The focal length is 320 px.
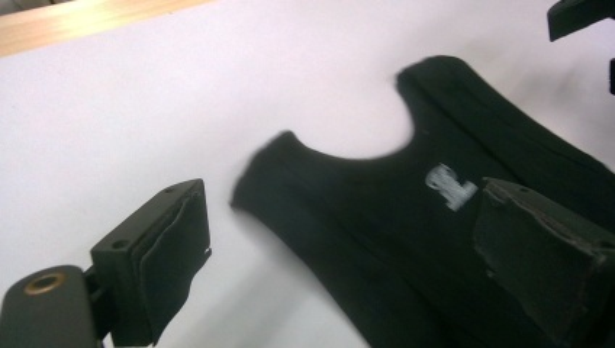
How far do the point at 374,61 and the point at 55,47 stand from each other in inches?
9.28

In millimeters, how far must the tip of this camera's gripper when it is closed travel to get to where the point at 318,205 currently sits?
54

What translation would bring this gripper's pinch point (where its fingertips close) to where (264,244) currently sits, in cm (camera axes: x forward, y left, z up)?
(3.8, 3.1, -2.7)

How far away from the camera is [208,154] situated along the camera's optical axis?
0.179m

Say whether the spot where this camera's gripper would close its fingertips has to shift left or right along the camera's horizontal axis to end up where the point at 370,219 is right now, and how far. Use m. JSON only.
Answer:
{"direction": "right", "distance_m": 0.023}

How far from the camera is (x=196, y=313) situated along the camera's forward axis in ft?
0.425

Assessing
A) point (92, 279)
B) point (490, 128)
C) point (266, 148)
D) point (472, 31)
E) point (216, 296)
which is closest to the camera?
point (92, 279)

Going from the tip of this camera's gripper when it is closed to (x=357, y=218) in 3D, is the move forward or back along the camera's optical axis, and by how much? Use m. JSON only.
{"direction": "forward", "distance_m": 0.052}

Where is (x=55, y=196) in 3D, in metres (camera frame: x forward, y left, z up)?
(0.154, 0.124, -0.012)

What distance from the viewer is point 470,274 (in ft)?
0.487

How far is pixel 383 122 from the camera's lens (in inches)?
8.32

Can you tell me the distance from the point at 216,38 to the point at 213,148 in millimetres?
116

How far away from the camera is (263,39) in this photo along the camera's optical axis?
0.835ft

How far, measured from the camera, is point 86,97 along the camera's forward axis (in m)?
0.196

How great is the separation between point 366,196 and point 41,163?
174mm

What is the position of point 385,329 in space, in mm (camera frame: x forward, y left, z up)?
(133, -33, -67)

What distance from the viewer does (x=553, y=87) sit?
0.854 feet

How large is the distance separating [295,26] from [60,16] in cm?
21.2

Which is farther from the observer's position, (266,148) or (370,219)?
(266,148)

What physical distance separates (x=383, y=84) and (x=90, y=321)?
0.226m

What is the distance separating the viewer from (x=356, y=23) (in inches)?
11.30

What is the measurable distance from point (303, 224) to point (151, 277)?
0.319 ft

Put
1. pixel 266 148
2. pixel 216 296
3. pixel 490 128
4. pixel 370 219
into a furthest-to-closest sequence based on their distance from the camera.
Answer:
pixel 490 128 → pixel 266 148 → pixel 370 219 → pixel 216 296

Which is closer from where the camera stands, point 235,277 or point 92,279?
point 92,279

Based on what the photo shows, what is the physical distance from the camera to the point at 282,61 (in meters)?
0.240

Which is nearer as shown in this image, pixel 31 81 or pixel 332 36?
pixel 31 81

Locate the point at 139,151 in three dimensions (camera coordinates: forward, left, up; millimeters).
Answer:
(175, 94, 12)
